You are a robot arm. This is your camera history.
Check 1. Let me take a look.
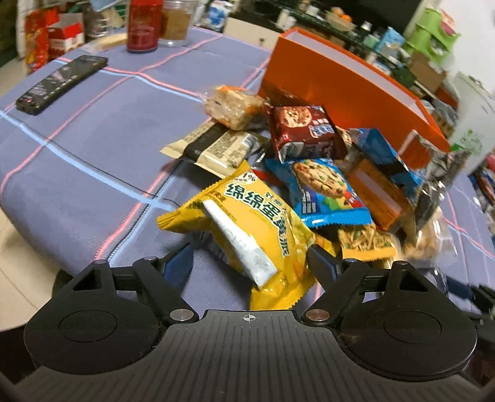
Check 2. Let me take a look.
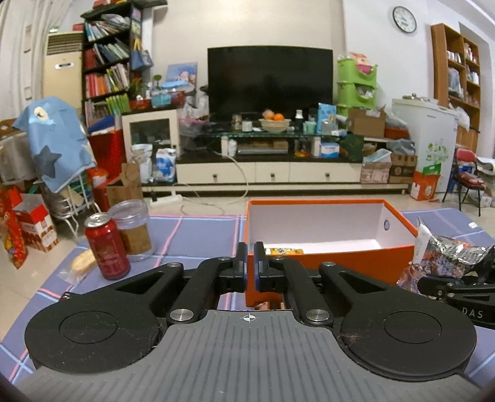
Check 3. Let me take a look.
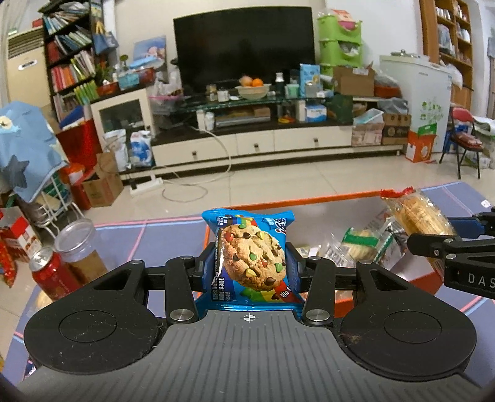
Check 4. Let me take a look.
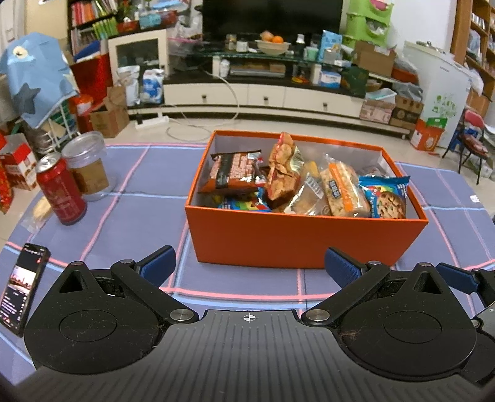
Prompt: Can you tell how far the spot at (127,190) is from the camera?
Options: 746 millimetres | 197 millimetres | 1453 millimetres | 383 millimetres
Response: 383 millimetres

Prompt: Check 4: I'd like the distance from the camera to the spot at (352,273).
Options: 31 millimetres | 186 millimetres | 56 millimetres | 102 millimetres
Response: 102 millimetres

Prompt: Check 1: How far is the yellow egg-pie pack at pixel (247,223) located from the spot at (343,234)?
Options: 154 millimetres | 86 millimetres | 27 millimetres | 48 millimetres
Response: 86 millimetres

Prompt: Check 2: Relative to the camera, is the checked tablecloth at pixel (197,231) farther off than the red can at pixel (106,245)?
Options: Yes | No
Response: Yes

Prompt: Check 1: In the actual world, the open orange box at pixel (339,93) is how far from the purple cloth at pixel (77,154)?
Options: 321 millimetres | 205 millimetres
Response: 321 millimetres

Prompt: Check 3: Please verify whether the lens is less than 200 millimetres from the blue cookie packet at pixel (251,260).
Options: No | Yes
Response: Yes

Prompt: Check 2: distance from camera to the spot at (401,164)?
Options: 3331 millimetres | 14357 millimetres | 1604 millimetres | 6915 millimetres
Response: 1604 millimetres

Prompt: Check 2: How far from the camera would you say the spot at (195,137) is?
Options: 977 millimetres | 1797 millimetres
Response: 1797 millimetres

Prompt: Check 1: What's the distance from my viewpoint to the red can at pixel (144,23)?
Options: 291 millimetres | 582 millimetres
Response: 291 millimetres

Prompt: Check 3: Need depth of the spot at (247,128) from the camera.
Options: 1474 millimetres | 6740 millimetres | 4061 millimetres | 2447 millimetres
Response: 1474 millimetres

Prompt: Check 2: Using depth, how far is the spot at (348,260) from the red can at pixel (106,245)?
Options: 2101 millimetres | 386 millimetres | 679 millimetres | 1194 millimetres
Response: 386 millimetres

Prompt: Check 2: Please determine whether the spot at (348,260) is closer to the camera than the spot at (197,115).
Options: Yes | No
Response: Yes

